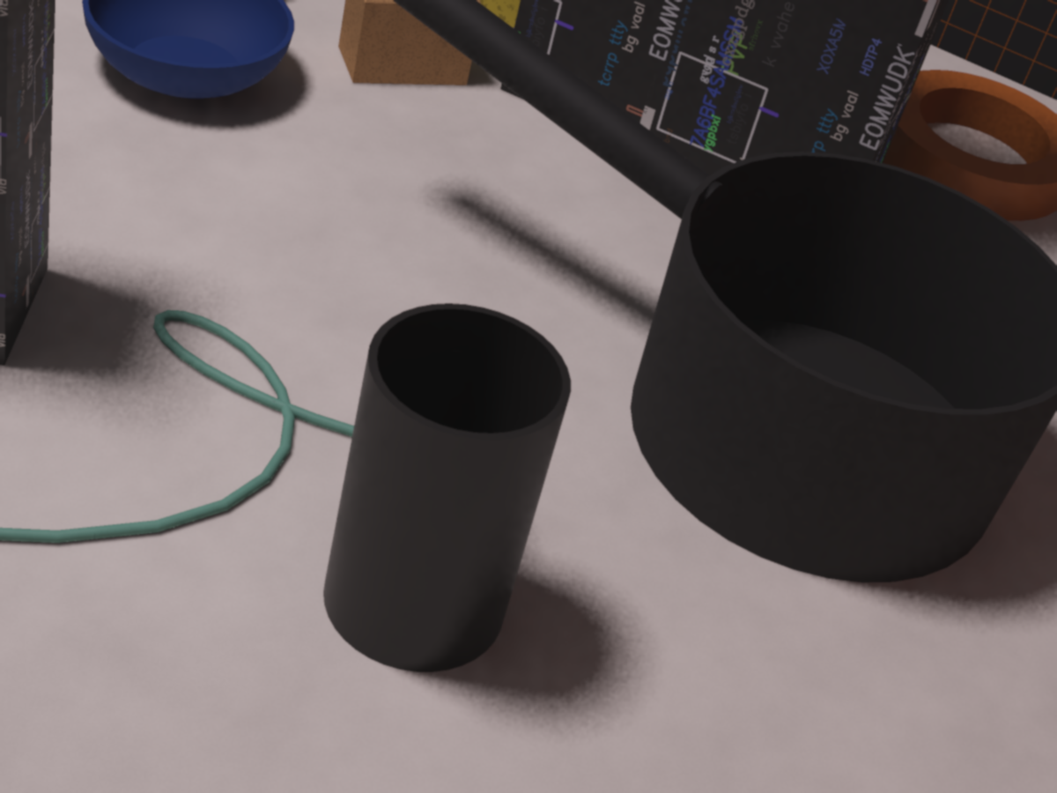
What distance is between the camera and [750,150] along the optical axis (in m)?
0.871

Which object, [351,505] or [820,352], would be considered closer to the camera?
[351,505]

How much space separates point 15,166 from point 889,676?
15.01 inches

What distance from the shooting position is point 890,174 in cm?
75.2

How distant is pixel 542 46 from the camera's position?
89.1 centimetres

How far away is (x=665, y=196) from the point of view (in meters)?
0.715

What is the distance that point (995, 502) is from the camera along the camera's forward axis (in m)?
0.691

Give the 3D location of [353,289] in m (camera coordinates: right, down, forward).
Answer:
(-0.078, -0.048, 0.762)

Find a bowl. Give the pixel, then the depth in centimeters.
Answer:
[191, 42], 88.2 centimeters

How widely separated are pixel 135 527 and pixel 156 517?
0.042 feet

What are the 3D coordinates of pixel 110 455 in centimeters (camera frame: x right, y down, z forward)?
(-16.1, 2.3, 65.4)

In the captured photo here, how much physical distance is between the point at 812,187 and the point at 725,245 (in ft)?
0.152

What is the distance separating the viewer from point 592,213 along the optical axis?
33.34 inches

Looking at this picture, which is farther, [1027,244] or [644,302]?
[644,302]

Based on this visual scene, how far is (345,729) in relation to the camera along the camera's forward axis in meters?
0.580

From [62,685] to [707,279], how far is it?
34.1 centimetres

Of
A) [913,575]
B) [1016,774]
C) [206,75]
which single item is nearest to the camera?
[1016,774]

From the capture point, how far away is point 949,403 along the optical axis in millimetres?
783
